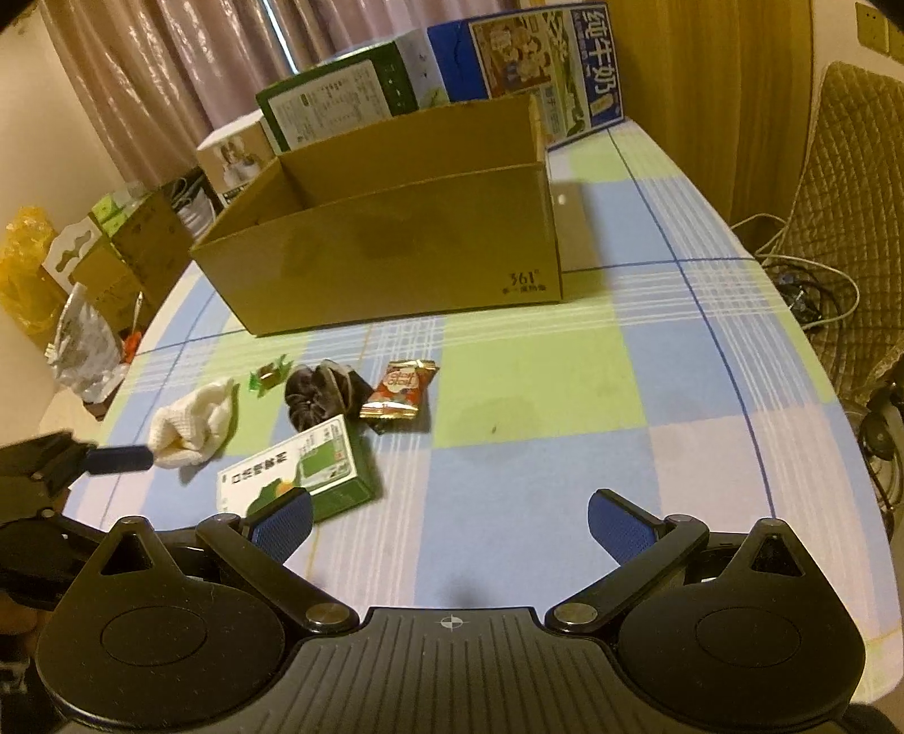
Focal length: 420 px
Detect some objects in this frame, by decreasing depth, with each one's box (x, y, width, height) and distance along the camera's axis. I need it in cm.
- brown cardboard box: [72, 190, 120, 143]; 106.6 cm
- brown cardboard box: [196, 110, 79, 95]; 51.3 cm
- blue milk carton box: [427, 2, 197, 144]; 44.7 cm
- green white carton box: [257, 29, 192, 123]; 41.3 cm
- white cloth: [147, 378, 86, 91]; 31.6 cm
- dark brown scrunchie: [285, 360, 88, 72]; 31.5 cm
- red snack packet: [359, 360, 79, 60]; 30.5 cm
- brown cardboard box: [192, 95, 369, 240]; 28.9 cm
- green white carton box: [217, 416, 159, 106]; 27.2 cm

